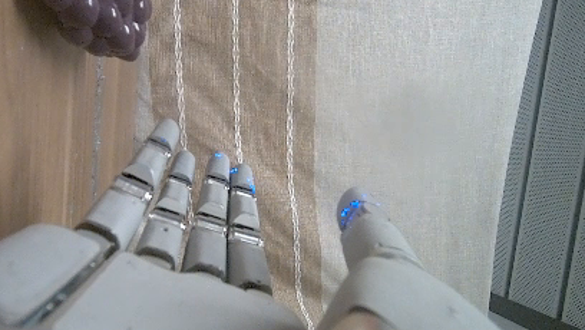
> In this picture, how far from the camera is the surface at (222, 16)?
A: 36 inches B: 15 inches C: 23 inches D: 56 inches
C
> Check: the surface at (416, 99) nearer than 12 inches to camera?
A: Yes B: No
B
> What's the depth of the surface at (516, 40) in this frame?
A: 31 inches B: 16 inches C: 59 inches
A
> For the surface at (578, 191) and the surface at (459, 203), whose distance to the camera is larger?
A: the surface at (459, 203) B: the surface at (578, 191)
B
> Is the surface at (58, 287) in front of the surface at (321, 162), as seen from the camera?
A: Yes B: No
A
